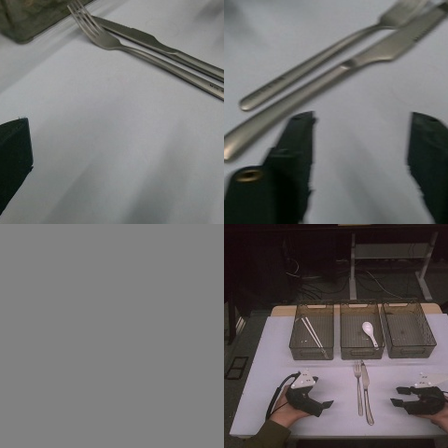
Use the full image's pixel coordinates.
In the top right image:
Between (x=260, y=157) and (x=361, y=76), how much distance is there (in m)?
0.09

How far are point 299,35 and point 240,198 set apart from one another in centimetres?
18.9

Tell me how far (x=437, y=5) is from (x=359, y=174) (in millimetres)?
161

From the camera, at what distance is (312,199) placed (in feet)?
0.47

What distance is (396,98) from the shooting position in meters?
0.17

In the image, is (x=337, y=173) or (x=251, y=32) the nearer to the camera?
(x=337, y=173)

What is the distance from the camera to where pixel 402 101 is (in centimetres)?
17.2

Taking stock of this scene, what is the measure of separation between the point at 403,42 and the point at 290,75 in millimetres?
91

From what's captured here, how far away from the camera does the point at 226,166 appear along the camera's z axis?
0.16m

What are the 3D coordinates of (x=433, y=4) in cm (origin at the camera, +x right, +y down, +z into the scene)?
(8.4, -9.3, 22.3)

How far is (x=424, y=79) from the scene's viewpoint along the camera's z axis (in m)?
0.18

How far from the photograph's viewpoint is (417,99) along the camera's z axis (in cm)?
17.2

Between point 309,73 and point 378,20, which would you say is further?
point 378,20

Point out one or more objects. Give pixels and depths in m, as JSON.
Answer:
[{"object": "knife handle", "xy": [280, 117], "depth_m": 0.179}, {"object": "fork", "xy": [322, 58], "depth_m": 0.204}]

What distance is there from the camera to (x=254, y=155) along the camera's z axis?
165 millimetres

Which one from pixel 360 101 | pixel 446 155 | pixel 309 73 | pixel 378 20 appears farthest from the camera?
pixel 378 20

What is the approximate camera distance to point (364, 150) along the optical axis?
0.16m

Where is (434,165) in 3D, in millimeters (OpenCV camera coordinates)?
(29, 16, 77)
